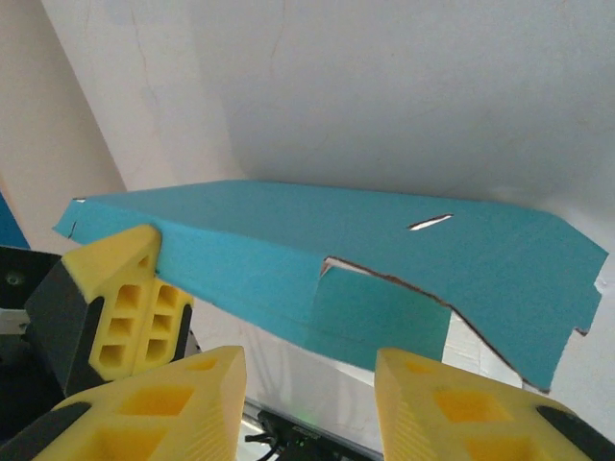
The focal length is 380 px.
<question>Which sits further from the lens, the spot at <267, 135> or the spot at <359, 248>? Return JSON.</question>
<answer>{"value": "spot at <267, 135>"}</answer>
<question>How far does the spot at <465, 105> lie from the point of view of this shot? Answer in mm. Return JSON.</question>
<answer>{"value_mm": 193}</answer>
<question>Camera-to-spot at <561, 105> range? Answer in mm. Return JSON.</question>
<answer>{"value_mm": 167}</answer>
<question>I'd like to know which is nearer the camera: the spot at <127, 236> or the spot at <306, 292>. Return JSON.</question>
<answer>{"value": "spot at <306, 292>"}</answer>
